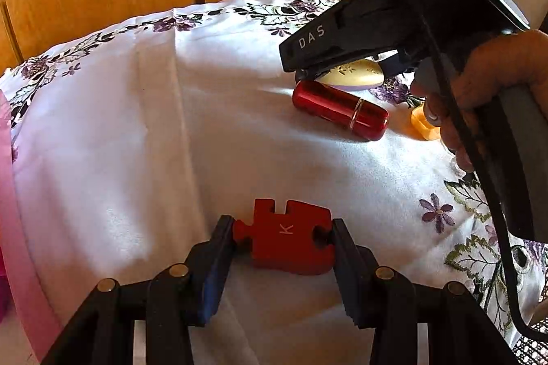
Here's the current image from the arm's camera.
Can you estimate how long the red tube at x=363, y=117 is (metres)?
About 0.073m, I think.

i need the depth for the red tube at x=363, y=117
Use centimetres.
Estimated at 17.1cm.

